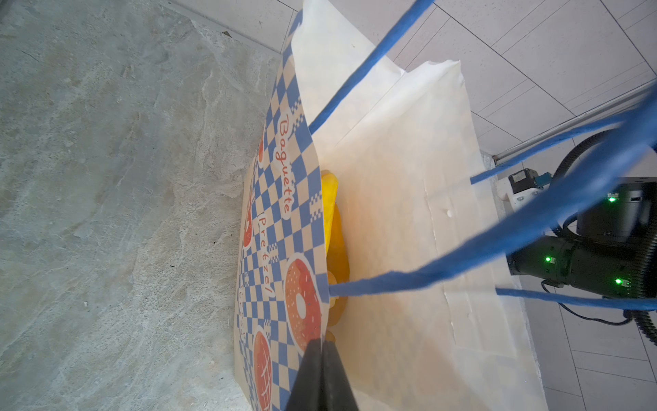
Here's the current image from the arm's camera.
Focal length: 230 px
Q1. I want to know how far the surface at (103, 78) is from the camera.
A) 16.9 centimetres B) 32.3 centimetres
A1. B

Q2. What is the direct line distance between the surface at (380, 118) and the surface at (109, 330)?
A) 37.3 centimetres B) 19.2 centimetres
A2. A

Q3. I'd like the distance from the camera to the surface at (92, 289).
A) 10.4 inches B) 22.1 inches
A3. A

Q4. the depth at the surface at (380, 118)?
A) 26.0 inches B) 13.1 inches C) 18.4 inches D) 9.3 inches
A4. D

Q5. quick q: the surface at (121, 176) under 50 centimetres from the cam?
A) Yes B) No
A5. A

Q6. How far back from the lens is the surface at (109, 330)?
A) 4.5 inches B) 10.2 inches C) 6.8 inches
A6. B

